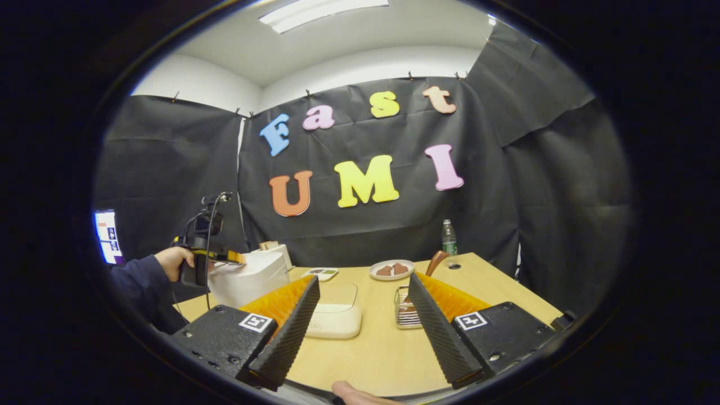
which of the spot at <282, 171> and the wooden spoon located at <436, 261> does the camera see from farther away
Probably the spot at <282, 171>.

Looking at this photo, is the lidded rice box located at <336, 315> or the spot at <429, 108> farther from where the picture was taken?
It's the spot at <429, 108>.

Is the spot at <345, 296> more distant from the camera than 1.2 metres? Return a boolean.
false

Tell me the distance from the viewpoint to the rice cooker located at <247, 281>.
About 0.352 metres from the camera.

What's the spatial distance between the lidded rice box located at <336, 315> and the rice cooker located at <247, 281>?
Approximately 0.244 metres.

